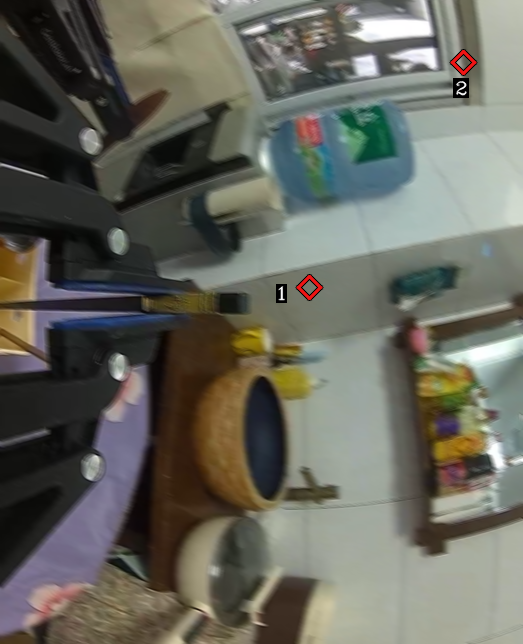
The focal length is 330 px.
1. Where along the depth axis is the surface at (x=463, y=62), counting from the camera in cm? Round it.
66
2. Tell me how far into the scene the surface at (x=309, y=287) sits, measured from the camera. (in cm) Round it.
92
